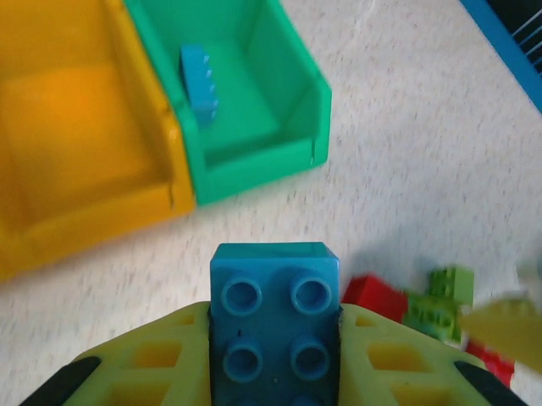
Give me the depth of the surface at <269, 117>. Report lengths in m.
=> Close to 0.323 m.
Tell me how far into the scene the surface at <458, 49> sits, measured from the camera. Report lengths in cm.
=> The depth is 44.3 cm.
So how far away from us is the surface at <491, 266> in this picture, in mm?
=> It's roughly 336 mm from the lens.
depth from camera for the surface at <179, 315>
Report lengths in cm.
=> Estimated at 8.1 cm.
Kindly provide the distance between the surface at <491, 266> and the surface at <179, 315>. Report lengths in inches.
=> About 14.2 in apart.
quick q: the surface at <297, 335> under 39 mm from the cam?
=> no
